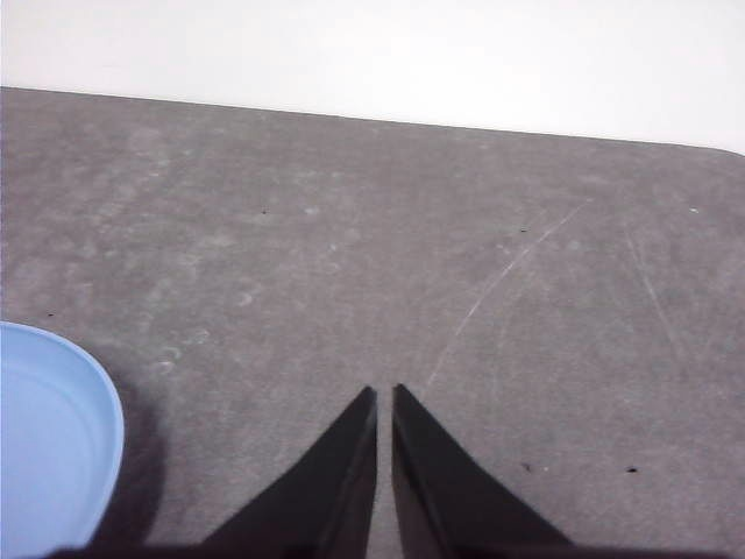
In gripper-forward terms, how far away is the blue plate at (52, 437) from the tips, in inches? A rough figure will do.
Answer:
4 in
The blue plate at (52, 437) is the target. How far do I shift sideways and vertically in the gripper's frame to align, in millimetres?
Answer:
left by 150 mm and down by 82 mm
